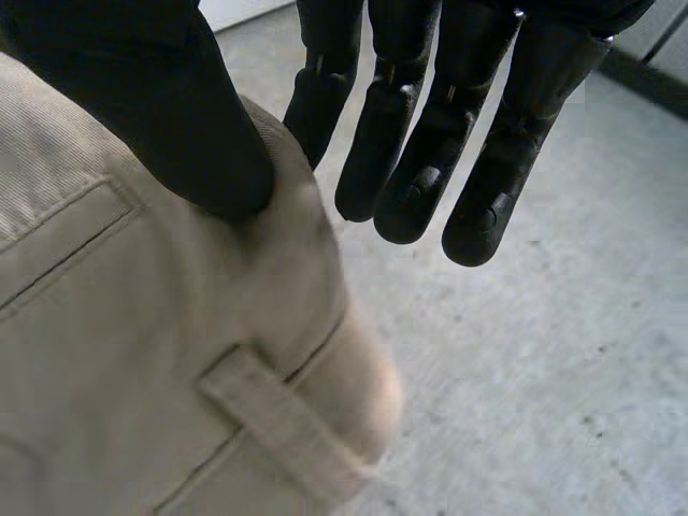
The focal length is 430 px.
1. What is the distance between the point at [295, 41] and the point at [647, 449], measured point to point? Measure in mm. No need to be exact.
1081
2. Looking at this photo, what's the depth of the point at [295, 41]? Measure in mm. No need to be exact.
1030
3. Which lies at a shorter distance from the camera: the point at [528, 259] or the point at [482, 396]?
point at [482, 396]
